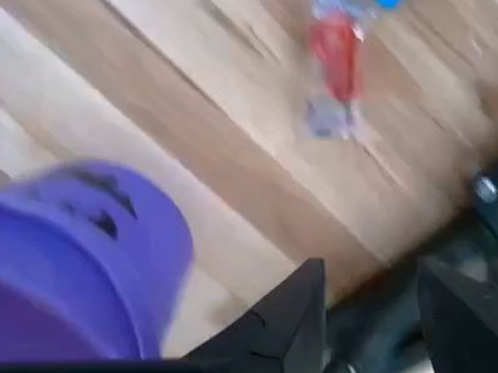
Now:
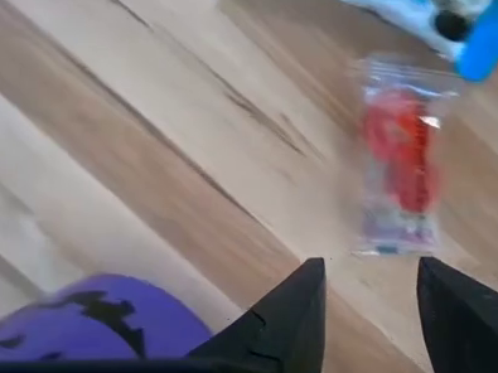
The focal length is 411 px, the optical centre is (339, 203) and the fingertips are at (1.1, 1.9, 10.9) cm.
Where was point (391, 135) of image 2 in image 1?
[330, 44]
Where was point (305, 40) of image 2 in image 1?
out of view
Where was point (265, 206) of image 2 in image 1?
[228, 97]
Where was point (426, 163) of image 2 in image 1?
[354, 66]
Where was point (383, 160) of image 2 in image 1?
[324, 63]
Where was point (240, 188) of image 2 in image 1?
[207, 82]
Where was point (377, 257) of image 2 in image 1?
[316, 139]
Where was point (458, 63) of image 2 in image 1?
out of view
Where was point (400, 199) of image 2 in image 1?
[335, 93]
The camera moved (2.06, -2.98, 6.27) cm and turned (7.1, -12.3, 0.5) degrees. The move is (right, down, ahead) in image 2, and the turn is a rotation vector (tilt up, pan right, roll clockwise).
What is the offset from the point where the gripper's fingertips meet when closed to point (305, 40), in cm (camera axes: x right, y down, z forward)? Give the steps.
Same point in image 1: out of view, so can't triangulate
Depth ≈ 14.6 cm
Right of the camera = (x − centre x) × depth / focal length = (305 − 339) × 14.6 / 411 = -1.2 cm
Down from the camera = (y − centre y) × depth / focal length = (40 − 203) × 14.6 / 411 = -5.8 cm
From the fingertips = (right, down, depth) − fingertips = (-1.2, -5.8, 14.6) − (1.1, 1.9, 10.9) = (-2.3, -7.7, 3.7) cm
Between the fingers? no
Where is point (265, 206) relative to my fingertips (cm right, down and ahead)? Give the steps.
Same point in image 1: (228, 97)
Lens distortion: small
Without the rotation = (228, 97) rotated by (-7.1, 12.3, -0.5) degrees = (320, 153)
Disparity in x = 320 − 265 = 55 px
Pixels from centre = 320 − 339 = -19 px
Depth = (focal length × move right − pixels from centre × move ahead) / disparity = (411 × 2.06 − (-19) × 6.27) / 55 = (846.66 − (-119.13)) / 55 = 965.79 / 55 = 17.6 cm
Right of the camera = (x − centre x) × depth / focal length = (265 − 339) × 17.6 / 411 = -3.2 cm
Down from the camera = (y − centre y) × depth / focal length = (206 − 203) × 17.6 / 411 = 0.1 cm
From the fingertips = (right, down, depth) − fingertips = (-3.2, 0.1, 17.6) − (1.1, 1.9, 10.9) = (-4.3, -1.8, 6.7) cm
Between the fingers? no
